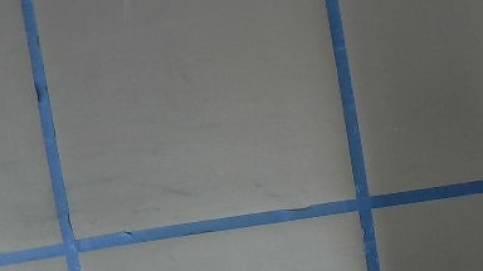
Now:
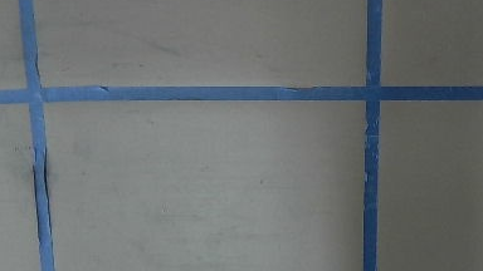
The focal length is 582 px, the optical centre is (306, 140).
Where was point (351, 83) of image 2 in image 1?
[343, 197]
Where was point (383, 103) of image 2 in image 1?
[374, 211]
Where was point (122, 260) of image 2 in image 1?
out of view
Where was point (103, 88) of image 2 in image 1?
[128, 233]
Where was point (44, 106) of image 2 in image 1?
[79, 256]
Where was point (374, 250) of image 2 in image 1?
out of view
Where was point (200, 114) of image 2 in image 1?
[214, 244]
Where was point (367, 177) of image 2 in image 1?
out of view
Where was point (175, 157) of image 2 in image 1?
out of view
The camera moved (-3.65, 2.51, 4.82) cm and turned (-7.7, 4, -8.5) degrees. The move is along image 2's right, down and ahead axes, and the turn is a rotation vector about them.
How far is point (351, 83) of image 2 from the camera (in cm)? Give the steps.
Same point in image 1: (343, 197)
Lens distortion: small
Without the rotation = (343, 197) rotated by (7.7, -4, 8.5) degrees = (299, 121)
Shift in x = 299 − 351 = -52 px
Pixels from centre = 299 − 306 = -7 px
Depth = (focal length × move right − pixels from centre × move ahead) ÷ shift = (582 × (-3.65) − (-7) × 4.82) ÷ (-52) = (-2124.3 − (-33.74)) ÷ (-52) = -2090.56 ÷ (-52) = 40.2 cm
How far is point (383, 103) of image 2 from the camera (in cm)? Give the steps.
Same point in image 1: (374, 211)
Lens distortion: small
Without the rotation = (374, 211) rotated by (7.7, -4, 8.5) degrees = (327, 139)
Shift in x = 327 − 383 = -56 px
Pixels from centre = 327 − 306 = 21 px
Depth = (focal length × move right − pixels from centre × move ahead) ÷ shift = (582 × (-3.65) − 21 × 4.82) ÷ (-56) = (-2124.3 − 101.22) ÷ (-56) = -2225.52 ÷ (-56) = 39.7 cm
